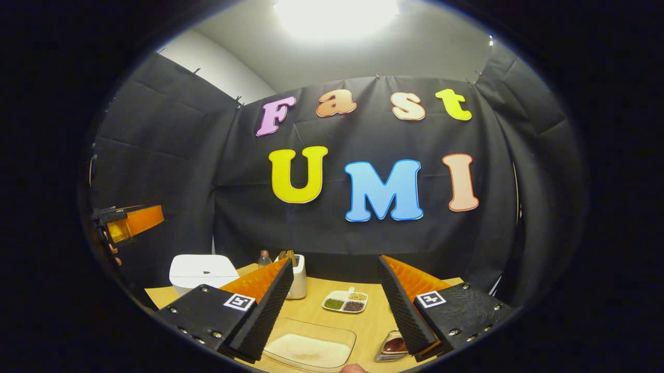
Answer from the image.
i need the depth for the spot at (412,247) -> 66.3 cm
Tell me the distance between the spot at (375,275) and the spot at (347,154). -> 69.7 cm
is the camera less than 50 cm away from the spot at (442,155) -> no
Does the camera see the spot at (193,214) at a greater distance than the spot at (463,175)? -> yes
Determine whether the spot at (375,275) is positioned farther from the camera than the spot at (347,154). -> no
